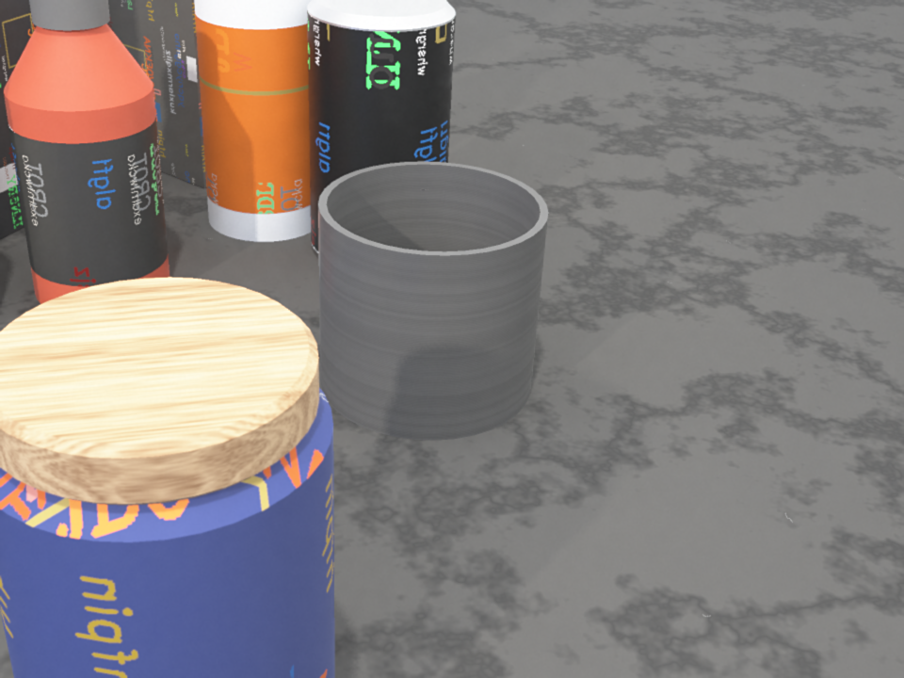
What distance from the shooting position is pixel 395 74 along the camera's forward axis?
0.491 meters

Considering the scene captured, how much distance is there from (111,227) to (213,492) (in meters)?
0.277

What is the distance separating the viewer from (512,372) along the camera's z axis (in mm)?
430

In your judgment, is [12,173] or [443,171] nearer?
[443,171]

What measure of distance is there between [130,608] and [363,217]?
0.252 metres

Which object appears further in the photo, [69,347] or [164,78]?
[164,78]

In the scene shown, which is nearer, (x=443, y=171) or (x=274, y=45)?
(x=443, y=171)

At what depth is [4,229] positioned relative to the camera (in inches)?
21.83

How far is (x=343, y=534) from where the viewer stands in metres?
0.379

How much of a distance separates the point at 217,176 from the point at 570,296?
182 mm

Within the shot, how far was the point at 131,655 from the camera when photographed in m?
0.238

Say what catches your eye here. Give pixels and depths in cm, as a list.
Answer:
- mug (429, 309): 39.9 cm
- jar (165, 487): 22.1 cm

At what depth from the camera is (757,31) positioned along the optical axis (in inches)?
37.80

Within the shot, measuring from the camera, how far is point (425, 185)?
464mm

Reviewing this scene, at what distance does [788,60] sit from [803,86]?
64 millimetres

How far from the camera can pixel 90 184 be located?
0.464 m

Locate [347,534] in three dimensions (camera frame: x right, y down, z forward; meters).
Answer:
(-0.035, 0.065, 0.379)

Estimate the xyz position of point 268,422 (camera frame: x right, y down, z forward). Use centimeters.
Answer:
(-3.7, 1.7, 22.9)
